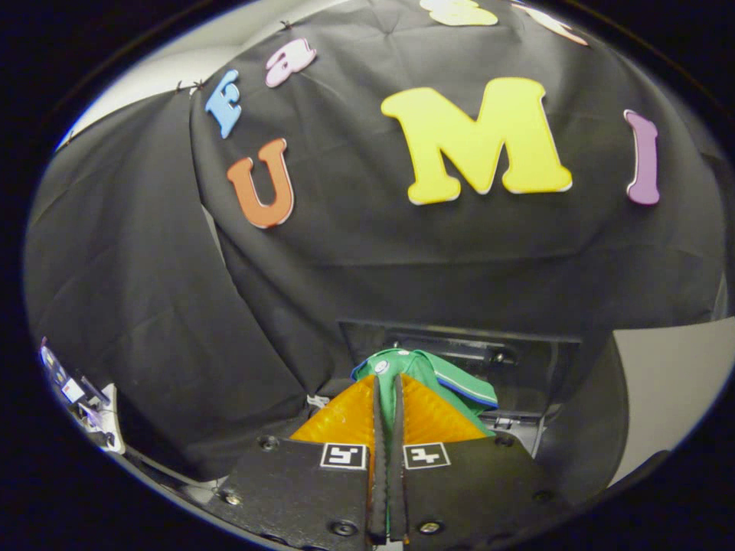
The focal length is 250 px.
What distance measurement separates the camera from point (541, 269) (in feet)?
1.544

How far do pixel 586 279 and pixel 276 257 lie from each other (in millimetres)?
936

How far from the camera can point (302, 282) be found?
2.705ft

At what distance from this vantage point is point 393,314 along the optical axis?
73.7 cm

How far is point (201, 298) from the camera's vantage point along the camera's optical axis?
770mm

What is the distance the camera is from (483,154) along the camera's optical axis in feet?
1.316

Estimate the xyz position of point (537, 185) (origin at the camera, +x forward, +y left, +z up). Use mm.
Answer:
(382, -340, 215)

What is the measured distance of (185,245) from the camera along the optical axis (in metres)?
0.714

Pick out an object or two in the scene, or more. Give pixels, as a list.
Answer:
- dark boxy washing machine (545, 360)

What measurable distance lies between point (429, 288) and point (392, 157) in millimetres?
388

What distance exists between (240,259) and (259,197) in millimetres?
316

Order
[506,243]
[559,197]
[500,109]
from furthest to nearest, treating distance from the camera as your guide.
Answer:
[506,243] → [559,197] → [500,109]

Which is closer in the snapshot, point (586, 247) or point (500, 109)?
point (500, 109)

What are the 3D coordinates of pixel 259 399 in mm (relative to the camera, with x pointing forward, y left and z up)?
(934, 526, -656)

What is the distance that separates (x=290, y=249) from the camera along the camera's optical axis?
0.772m

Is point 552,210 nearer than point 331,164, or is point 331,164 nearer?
point 552,210

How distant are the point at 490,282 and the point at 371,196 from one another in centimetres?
37.4

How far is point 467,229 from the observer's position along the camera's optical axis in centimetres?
50.8
